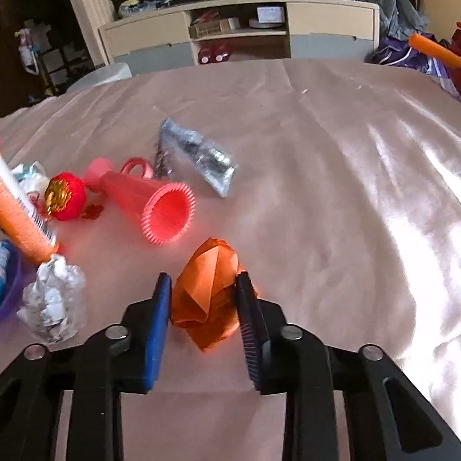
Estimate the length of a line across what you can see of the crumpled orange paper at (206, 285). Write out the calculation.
Actual size ≈ 5.2 cm
Opposite edges: (202, 351), (210, 237)
Size in the image = √((210 − 202)² + (351 − 237)²) = 114 px
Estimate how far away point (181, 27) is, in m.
1.139
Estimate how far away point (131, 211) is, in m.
0.153
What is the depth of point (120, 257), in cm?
15.9
